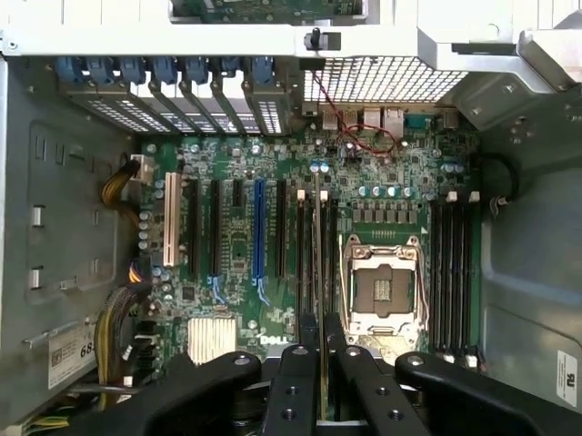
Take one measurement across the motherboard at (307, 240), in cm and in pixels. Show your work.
True span: about 31.6 cm
Endpoints: (139, 246), (478, 235)
Span in pixels = sqrt((478 - 139)^2 + (246 - 235)^2) = 339 px
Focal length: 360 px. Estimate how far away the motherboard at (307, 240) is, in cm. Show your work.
Distance from the camera = focal length * true span / span in pixels = 360 * 31.6 / 339 = 33.6 cm
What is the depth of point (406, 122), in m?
0.33
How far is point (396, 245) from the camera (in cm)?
33.1
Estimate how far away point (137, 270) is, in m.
0.31
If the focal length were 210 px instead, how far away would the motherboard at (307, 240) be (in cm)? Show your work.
Distance from the camera = focal length * true span / span in pixels = 210 * 31.6 / 339 = 19.6 cm
